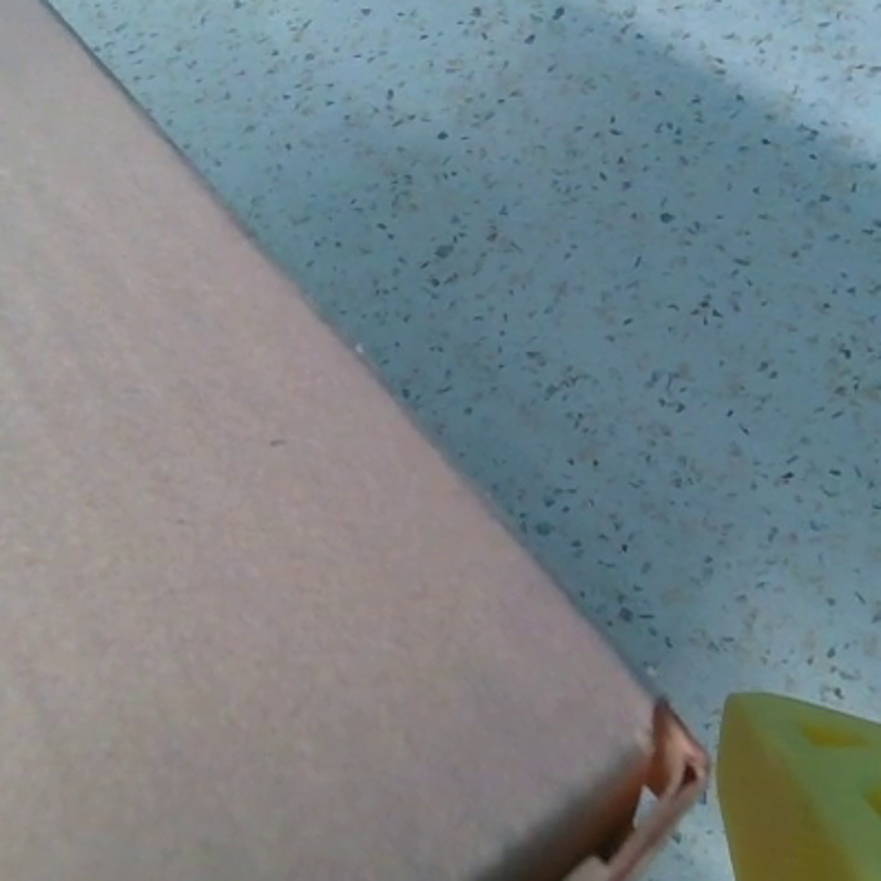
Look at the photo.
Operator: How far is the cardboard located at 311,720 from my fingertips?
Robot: approx 3.3 centimeters
